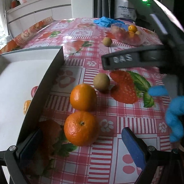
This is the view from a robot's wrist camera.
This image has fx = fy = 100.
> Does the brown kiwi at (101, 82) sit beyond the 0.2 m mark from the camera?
No
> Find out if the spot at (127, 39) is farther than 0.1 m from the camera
Yes
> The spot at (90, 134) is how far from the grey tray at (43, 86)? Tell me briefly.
approx 0.090 m
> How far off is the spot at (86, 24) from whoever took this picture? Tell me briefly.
Looks like 0.410 m.
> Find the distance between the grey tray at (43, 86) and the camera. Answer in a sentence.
It's roughly 0.124 m from the lens.
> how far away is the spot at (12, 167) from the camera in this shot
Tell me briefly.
Somewhere near 0.033 m.
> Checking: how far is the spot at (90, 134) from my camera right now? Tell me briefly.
Depth: 0.088 m.
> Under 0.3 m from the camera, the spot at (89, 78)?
Yes
